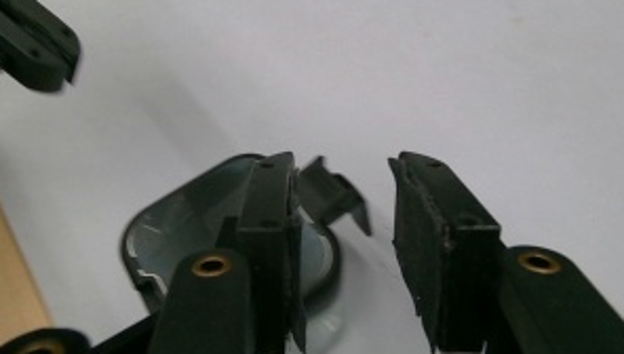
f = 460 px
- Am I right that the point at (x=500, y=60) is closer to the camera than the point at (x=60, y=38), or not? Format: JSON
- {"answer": false}
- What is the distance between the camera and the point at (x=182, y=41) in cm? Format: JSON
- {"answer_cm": 36.7}
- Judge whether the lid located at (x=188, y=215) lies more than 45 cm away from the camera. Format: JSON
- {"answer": false}
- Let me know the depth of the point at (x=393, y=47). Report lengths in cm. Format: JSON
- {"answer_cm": 34.2}
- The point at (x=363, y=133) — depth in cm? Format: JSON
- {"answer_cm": 30.3}
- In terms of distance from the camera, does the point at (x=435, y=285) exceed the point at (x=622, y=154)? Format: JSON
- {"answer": false}
